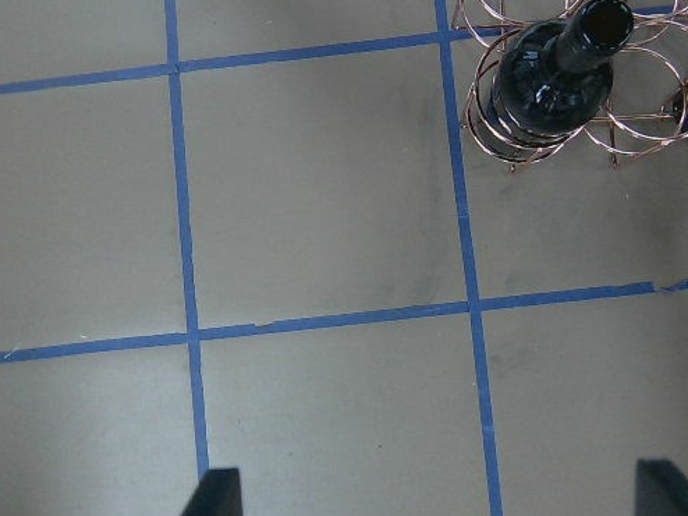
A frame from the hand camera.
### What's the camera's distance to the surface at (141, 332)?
57.3 cm.

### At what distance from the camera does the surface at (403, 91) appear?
55.7 cm.

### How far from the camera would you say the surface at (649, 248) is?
53.1 cm.

